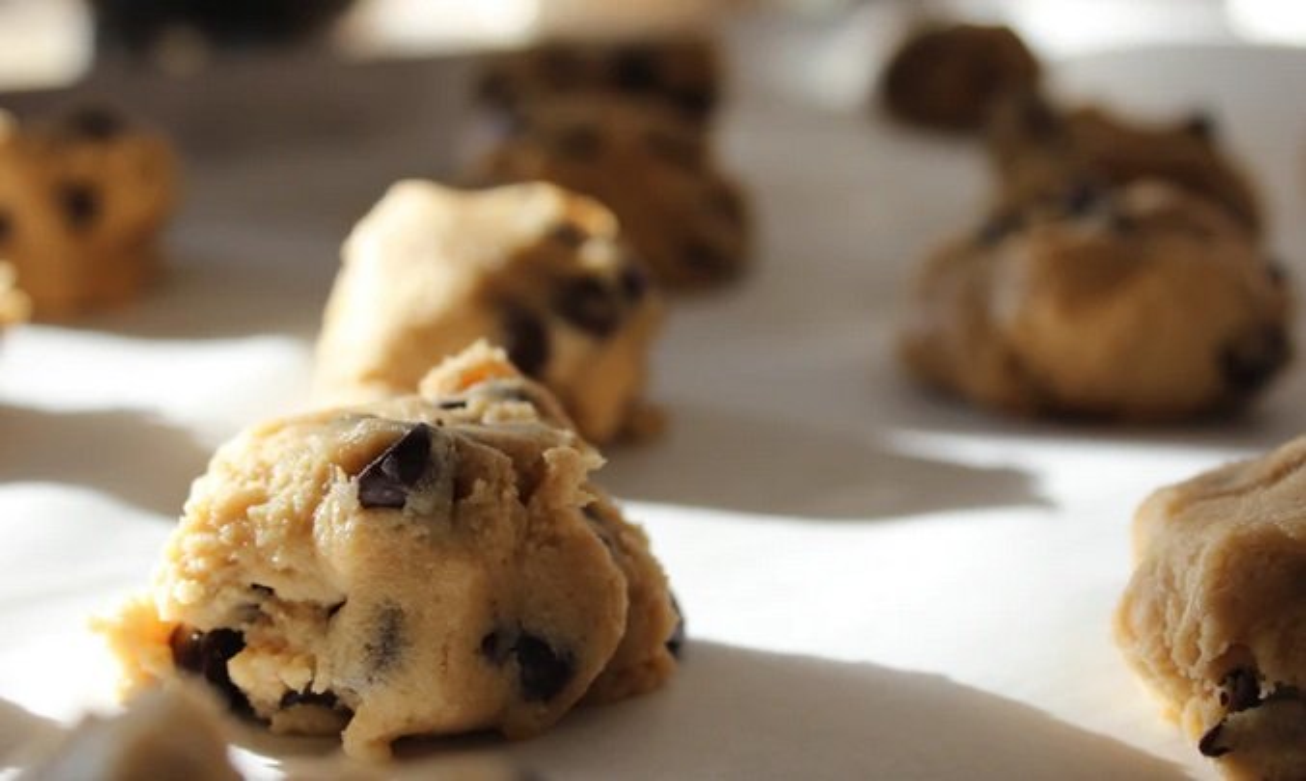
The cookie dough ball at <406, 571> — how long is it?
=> 43 mm
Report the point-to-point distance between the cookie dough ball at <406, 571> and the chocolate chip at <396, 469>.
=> 8 mm
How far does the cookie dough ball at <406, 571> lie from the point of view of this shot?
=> 221 mm
